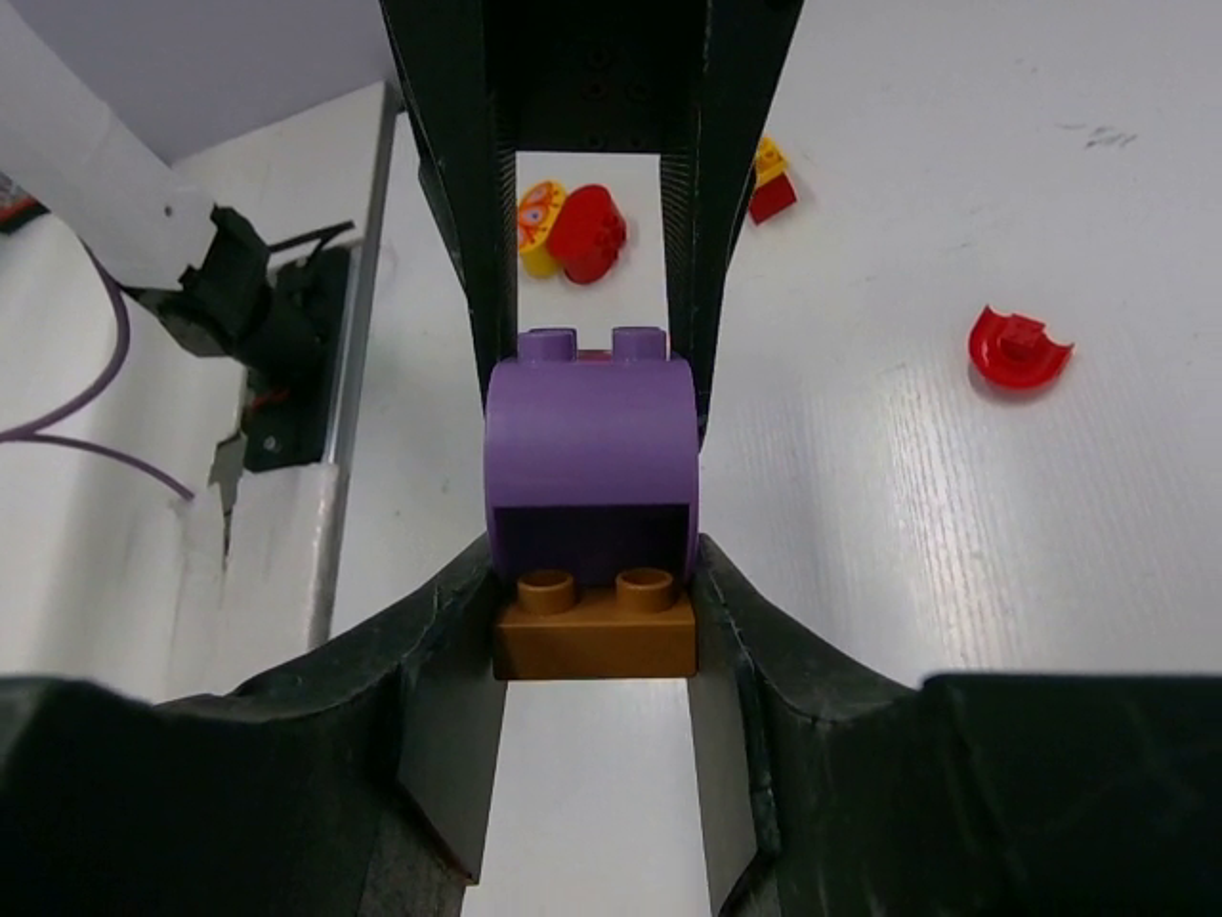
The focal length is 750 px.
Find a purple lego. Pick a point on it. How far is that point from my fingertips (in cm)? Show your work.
Where the fingertips would meet: at (599, 547), depth ~ 14.9 cm
Purple lego: at (592, 440), depth ~ 11.0 cm
Ahead = object depth - fingertip depth = 11.0 - 14.9 = -3.9 cm
Right of the fingertips ~ 0.0 cm
Down from the fingertips ~ -2.1 cm
Total distance = sqrt(ahead**2 + right**2 + down**2) = sqrt((-3.9)**2 + 0.0**2 + (-2.1)**2) = 4.4 cm
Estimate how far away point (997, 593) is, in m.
0.366
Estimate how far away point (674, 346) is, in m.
0.143
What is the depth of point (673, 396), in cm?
11.4
